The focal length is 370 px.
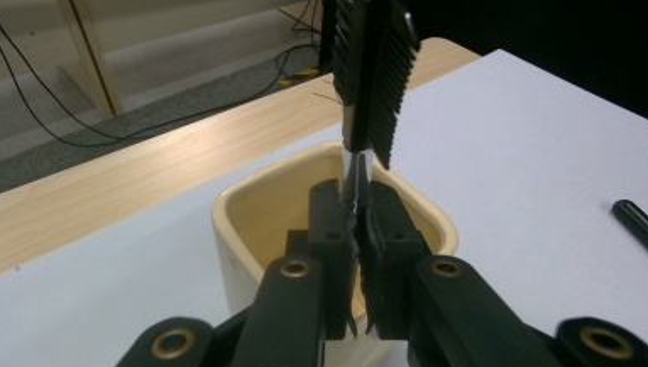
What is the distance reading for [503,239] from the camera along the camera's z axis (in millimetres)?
291

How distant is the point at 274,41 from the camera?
183.4 cm

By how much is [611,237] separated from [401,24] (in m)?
0.334

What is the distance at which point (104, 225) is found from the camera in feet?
0.916

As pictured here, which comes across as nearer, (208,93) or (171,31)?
(171,31)

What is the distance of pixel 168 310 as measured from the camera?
0.724ft

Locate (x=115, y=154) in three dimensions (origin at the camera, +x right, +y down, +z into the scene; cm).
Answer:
(-19.2, -2.7, 33.2)

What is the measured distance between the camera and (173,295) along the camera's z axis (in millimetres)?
228

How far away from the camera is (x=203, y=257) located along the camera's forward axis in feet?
0.814

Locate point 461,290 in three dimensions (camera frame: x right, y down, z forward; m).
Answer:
(0.025, 0.019, 0.067)

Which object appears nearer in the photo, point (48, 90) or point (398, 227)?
point (398, 227)

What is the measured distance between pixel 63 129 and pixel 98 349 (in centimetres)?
132.4

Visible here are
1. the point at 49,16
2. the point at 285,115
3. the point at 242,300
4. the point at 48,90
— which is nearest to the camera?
the point at 242,300

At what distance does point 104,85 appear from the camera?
1.234 m

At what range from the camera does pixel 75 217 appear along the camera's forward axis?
11.08 inches

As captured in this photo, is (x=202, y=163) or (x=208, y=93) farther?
(x=208, y=93)

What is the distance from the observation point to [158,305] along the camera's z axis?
0.222m

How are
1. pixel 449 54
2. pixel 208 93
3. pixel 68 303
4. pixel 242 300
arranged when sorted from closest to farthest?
pixel 242 300
pixel 68 303
pixel 449 54
pixel 208 93

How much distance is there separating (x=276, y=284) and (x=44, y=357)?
207 mm

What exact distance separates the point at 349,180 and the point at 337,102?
0.350m

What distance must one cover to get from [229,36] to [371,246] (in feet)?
6.208

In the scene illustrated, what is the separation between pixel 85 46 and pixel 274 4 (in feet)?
2.477

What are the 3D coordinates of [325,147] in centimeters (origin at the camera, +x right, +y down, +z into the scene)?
(0.1, -1.7, 17.8)
